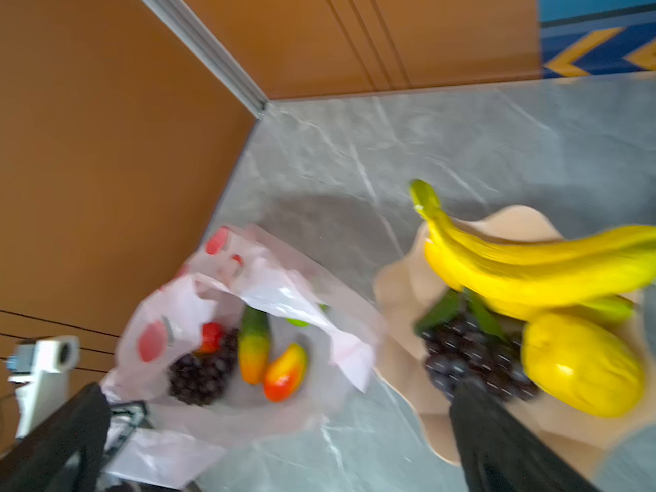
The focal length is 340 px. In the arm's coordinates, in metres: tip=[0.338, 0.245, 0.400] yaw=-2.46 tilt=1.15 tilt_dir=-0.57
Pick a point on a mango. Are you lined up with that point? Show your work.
Mango: pixel (286, 372)
Where the gripper would land, going straight down: (493, 440)
Offset right in the image: about -0.239 m
Offset up in the image: about 0.077 m
Image right, in the arm's axes = (cos(yaw), sin(yaw)) = (cos(-2.46), sin(-2.46)) = (-0.777, -0.630)
Image up, in the arm's axes = (-sin(yaw), cos(yaw)) = (0.630, -0.777)
Move = offset right * image right + offset up * image up = -0.239 * (-0.777, -0.630) + 0.077 * (0.630, -0.777) = (0.234, 0.091) m
New position = tip + move = (0.338, 0.245) + (0.234, 0.091) = (0.572, 0.336) m
Distance to move = sqrt(0.234^2 + 0.091^2) = 0.251 m
Lined up (within 0.02 m)? 0.251 >= 0.02, so no
